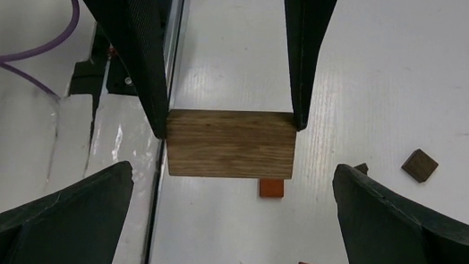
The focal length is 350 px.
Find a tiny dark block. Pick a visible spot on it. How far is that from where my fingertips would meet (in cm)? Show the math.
Where the fingertips would meet: pixel (231, 170), depth ≈ 14.9 cm
Tiny dark block: pixel (420, 166), depth ≈ 42.9 cm
Forward = object depth − fingertip depth = 42.9 − 14.9 = 28.0 cm
Right of the fingertips ≈ 22.1 cm
Down from the fingertips ≈ 2.9 cm
Straight-line distance = √(forward² + right² + down²) = √(28.0² + 22.1² + 2.9²) = 35.8 cm
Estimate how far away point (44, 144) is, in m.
0.480
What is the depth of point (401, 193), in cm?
43.6
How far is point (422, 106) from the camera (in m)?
0.462
